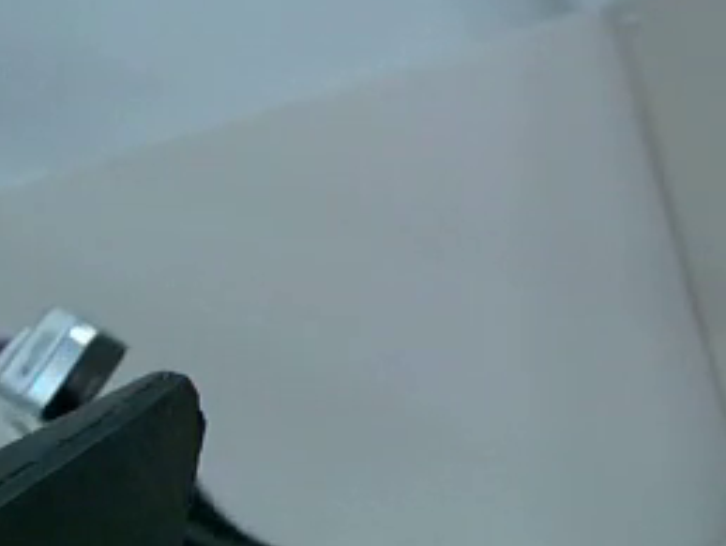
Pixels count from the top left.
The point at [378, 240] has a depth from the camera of 97.9 cm.
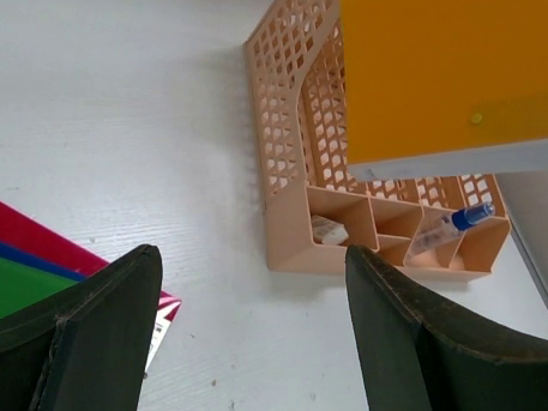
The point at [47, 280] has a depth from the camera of 37.3 cm.
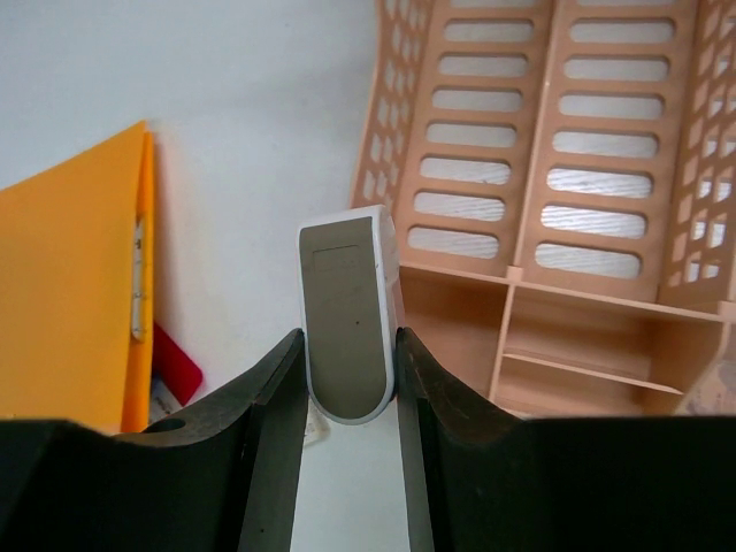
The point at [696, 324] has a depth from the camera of 18.9 cm.
